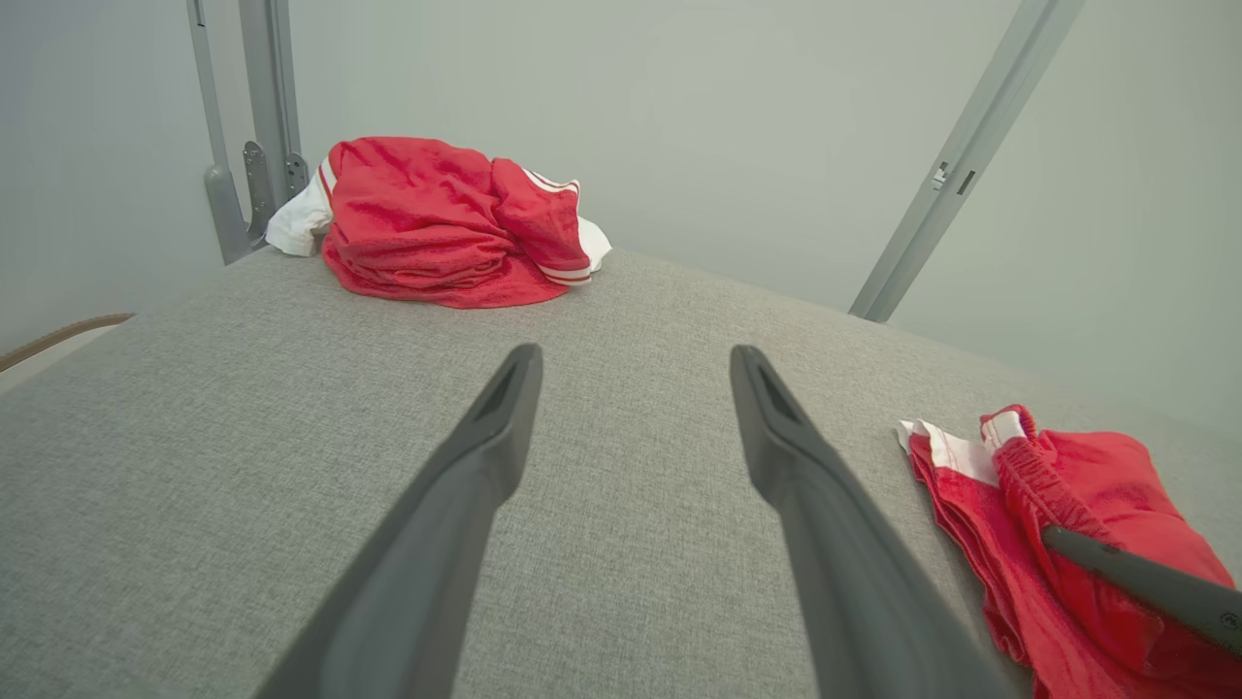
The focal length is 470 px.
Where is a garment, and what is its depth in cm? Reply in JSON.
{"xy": [459, 234], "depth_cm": 30.5}
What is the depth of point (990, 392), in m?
0.39
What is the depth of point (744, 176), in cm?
69.5
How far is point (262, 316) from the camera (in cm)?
27.8
